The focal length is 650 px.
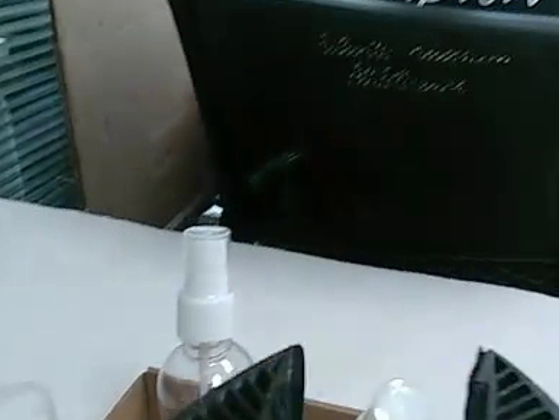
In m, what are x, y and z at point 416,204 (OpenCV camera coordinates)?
(0.135, -0.006, 0.639)

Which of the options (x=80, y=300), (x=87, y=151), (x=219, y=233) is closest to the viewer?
(x=219, y=233)

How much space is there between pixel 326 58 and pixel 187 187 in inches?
38.99

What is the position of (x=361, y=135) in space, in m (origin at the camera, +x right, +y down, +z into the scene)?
(0.077, -0.070, 0.613)

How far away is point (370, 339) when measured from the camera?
0.430 meters

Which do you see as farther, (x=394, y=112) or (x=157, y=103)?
(x=157, y=103)

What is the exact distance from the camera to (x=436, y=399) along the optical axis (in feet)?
1.246

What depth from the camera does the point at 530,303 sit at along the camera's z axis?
0.468m

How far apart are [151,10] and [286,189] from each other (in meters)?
0.750

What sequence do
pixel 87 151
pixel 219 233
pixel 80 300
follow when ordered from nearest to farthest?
pixel 219 233 → pixel 80 300 → pixel 87 151

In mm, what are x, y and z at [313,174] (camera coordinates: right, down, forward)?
(35, -36, 665)

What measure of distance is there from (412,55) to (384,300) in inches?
8.10

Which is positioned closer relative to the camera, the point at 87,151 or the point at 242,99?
the point at 242,99

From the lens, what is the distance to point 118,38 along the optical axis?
1232 mm

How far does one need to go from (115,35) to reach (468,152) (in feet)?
2.703

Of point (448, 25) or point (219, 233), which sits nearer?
point (219, 233)

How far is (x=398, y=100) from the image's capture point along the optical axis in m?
0.575

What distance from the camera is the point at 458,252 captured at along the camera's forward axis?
658mm

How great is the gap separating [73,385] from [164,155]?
1045mm

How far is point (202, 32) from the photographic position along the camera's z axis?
60.2 centimetres

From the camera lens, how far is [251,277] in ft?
1.647

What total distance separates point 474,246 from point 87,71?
79.0 centimetres

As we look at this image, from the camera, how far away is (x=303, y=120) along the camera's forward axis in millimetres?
628
